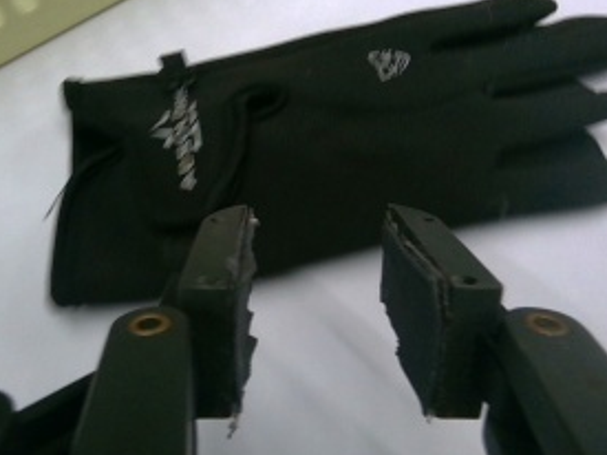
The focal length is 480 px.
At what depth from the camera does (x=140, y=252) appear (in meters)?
0.15

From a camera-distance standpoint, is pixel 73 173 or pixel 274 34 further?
pixel 274 34

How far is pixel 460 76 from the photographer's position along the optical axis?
18.5 centimetres

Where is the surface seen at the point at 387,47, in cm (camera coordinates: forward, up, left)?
(19.0, 7.1, -3.3)

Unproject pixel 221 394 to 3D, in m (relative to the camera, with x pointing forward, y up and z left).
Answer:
(0.073, -0.025, 0.013)

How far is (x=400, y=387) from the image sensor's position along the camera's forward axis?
0.14 m

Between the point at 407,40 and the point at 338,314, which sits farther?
the point at 407,40

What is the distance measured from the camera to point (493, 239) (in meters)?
0.16

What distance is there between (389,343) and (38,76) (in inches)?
6.78

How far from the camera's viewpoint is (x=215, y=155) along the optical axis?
0.545 ft

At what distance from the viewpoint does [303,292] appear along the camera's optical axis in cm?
14.9

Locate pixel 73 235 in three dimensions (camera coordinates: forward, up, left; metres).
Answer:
(0.155, -0.003, 0.076)

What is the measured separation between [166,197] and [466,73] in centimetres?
12.1

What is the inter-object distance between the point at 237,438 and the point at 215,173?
8.3 centimetres

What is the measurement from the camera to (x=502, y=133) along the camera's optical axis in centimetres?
17.4

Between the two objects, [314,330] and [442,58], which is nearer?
[314,330]

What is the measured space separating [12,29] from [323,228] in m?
0.15

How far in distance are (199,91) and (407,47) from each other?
83mm

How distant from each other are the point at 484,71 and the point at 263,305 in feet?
0.40

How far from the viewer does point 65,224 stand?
15.7 cm

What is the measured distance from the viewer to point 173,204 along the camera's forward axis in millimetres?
155
